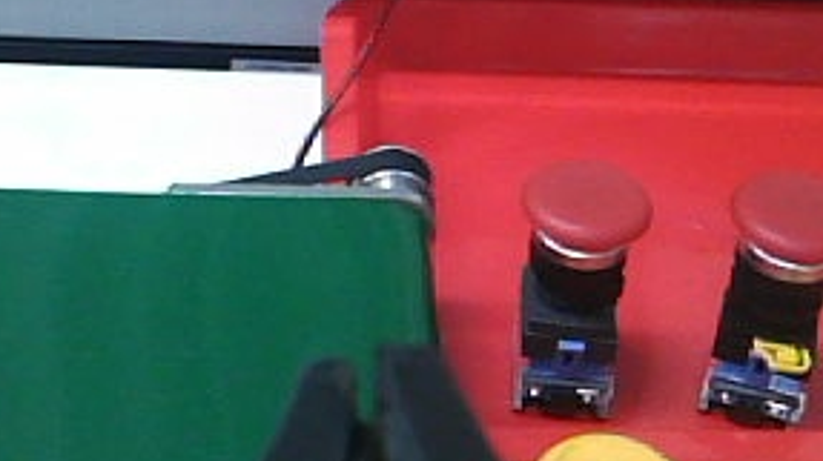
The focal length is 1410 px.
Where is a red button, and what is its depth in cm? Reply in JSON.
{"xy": [586, 207], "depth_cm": 41.0}
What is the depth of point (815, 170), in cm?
56.2
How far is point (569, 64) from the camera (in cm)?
60.0
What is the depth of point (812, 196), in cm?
41.7
